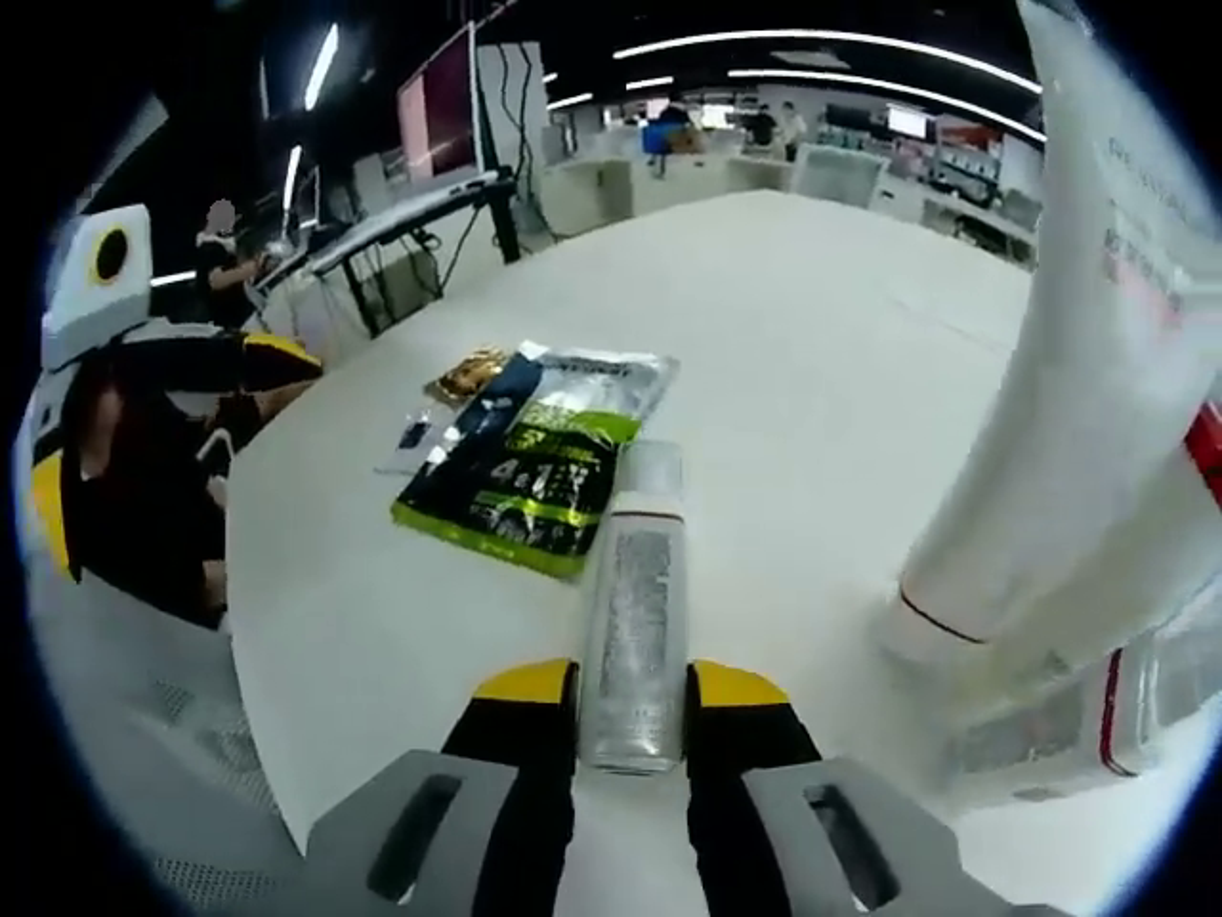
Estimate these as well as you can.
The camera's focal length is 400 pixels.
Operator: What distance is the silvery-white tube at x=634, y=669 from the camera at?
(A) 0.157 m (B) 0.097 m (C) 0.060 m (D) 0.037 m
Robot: B
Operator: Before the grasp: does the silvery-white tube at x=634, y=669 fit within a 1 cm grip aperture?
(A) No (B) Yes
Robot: A
